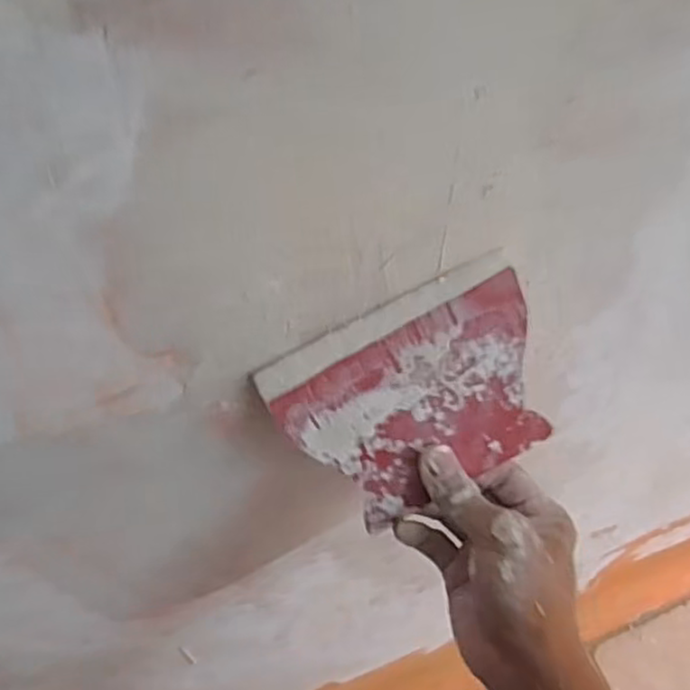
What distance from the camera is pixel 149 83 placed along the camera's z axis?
0.684 ft

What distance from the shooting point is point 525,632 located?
1.001ft

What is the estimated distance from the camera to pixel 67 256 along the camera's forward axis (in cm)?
23.9

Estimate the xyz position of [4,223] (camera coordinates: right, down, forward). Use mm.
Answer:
(-99, -35, 224)

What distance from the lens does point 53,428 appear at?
0.30m

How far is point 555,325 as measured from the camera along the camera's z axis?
377 mm

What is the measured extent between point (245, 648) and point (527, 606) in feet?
1.08

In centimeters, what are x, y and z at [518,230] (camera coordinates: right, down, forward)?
(7.6, -4.9, 30.9)

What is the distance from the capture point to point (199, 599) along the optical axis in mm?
470

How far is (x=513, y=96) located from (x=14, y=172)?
6.35 inches

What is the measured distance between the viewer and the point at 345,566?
0.51m

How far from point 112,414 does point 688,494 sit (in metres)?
0.63

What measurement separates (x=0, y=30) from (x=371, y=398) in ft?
0.65

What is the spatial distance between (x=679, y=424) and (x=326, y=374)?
1.245 feet

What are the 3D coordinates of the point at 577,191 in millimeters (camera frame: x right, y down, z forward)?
(99, -65, 301)

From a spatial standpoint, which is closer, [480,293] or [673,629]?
[480,293]

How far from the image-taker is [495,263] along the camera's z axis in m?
0.32

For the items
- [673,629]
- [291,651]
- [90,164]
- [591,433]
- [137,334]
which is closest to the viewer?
[90,164]

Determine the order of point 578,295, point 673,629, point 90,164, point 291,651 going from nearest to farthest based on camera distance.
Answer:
point 90,164, point 578,295, point 291,651, point 673,629

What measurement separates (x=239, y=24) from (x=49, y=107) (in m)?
0.06

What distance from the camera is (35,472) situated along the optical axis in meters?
0.32

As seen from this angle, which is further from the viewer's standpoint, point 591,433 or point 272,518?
point 591,433

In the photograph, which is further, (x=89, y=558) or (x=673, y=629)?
(x=673, y=629)
